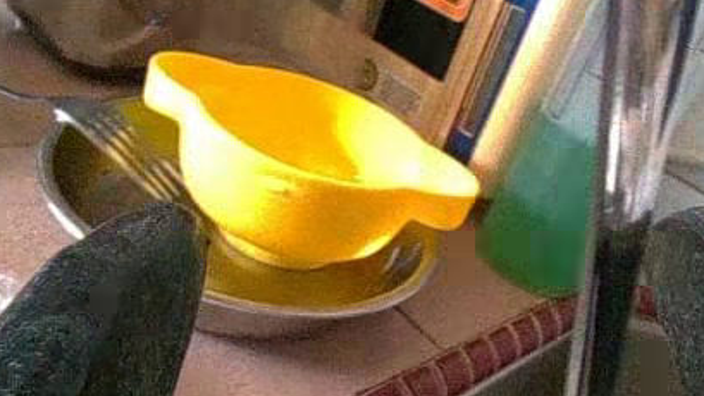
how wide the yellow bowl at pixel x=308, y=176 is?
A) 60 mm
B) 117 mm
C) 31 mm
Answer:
B
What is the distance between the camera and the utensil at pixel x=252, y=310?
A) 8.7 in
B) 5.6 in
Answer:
A
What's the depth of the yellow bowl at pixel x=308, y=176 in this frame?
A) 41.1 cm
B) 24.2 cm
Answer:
B
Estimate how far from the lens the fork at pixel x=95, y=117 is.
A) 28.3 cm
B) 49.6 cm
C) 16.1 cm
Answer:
A
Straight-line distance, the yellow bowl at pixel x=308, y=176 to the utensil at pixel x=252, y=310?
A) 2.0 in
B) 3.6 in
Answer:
A
